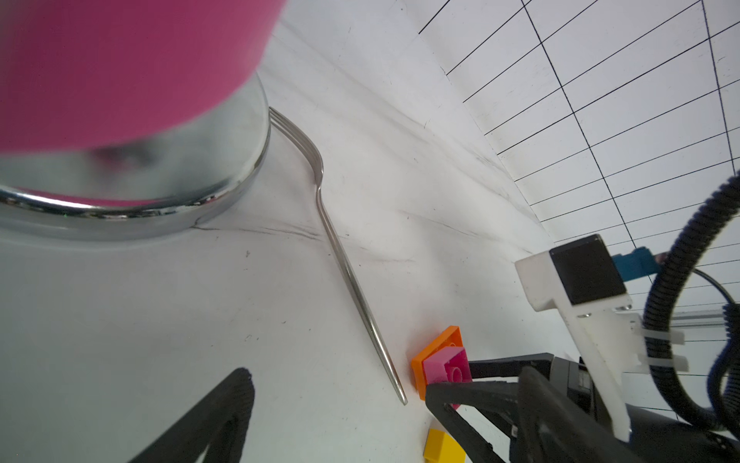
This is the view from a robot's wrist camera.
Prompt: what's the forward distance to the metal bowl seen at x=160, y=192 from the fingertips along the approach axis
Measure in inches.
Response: Roughly 2.0 in.

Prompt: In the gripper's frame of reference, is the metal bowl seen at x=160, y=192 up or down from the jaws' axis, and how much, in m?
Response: Move 0.050 m up.

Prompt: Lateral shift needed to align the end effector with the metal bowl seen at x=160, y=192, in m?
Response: 0.100 m to the left, more or less.

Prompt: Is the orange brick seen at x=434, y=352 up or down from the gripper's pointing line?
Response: It's down in the gripper's frame.

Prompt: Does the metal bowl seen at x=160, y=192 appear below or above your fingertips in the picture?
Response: In the picture, the metal bowl seen at x=160, y=192 is above the fingertips.

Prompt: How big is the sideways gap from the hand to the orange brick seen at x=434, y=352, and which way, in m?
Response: My estimate is 0.042 m to the right.

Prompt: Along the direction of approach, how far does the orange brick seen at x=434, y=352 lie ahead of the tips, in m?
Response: The orange brick seen at x=434, y=352: 0.086 m.

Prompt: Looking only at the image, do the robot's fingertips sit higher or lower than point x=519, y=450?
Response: In the image, the robot's fingertips appear higher than point x=519, y=450.

